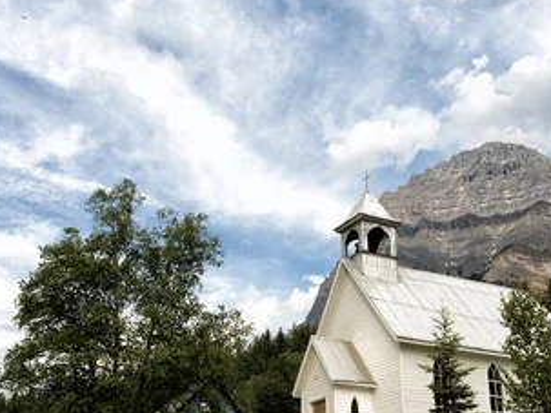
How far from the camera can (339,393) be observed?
87.5ft

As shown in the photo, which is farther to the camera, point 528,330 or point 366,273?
point 366,273

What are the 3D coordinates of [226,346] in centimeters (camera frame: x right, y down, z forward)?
(-226, 653, 3197)

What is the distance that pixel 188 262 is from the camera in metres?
33.3

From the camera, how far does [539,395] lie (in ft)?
74.6

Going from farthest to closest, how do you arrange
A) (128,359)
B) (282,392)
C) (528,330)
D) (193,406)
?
(282,392) > (193,406) > (128,359) > (528,330)

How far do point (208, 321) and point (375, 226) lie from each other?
358 inches

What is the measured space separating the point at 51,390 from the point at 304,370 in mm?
11196

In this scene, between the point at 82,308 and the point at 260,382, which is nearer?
the point at 82,308

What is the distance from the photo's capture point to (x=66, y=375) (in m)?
30.4

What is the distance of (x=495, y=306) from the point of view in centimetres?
3308

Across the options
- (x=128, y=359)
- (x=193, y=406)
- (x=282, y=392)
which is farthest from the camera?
(x=282, y=392)

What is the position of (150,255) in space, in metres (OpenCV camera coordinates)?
(-6.04, 2.38, 32.94)

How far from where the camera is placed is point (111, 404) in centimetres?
2929

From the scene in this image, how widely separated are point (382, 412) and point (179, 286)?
37.4 feet

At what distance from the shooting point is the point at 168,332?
30620mm

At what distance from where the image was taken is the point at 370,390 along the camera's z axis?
1078 inches

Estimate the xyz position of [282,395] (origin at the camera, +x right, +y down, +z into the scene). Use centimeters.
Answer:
(89, 2123, 7713)

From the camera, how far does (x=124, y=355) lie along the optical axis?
29623 mm

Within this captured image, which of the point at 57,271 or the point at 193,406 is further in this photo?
the point at 193,406

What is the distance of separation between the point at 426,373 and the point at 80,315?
15498 mm

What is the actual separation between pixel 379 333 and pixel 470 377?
4.06 metres

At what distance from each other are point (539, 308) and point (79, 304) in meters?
19.8
